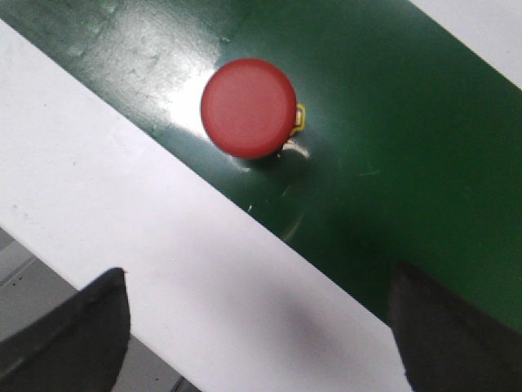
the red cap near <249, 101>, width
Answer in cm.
3.8 cm
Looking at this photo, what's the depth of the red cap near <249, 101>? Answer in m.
0.158 m
